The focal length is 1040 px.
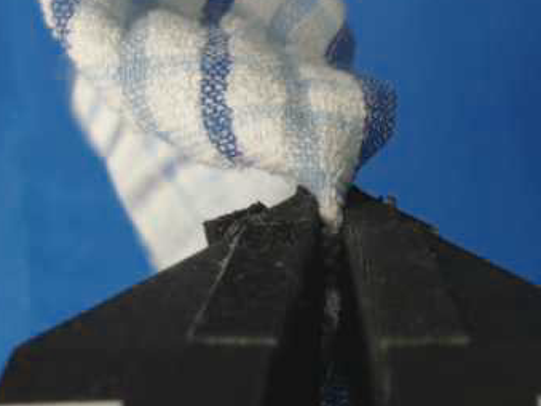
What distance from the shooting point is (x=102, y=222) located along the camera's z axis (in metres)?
0.42

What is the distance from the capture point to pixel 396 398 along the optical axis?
8.3cm

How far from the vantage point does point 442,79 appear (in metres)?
0.44

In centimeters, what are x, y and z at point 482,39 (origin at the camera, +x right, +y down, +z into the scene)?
(9.2, -7.1, 44.2)

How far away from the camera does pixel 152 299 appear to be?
10.2cm

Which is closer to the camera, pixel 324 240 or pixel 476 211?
pixel 324 240

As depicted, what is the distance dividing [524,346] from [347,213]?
0.05 metres

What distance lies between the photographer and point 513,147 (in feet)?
1.40

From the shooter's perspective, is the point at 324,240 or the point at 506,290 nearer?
the point at 506,290

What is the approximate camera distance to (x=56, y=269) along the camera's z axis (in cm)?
41.9

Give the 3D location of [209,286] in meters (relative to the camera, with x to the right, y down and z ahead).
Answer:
(-0.006, 0.008, 0.106)

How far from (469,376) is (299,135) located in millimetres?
57

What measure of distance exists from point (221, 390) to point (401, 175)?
0.35m

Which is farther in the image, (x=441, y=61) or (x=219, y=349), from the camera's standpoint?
(x=441, y=61)

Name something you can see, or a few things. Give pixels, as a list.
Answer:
- towel (201, 79)

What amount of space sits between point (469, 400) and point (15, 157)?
14.71 inches

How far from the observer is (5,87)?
0.44m

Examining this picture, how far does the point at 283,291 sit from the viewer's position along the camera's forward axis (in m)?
0.10
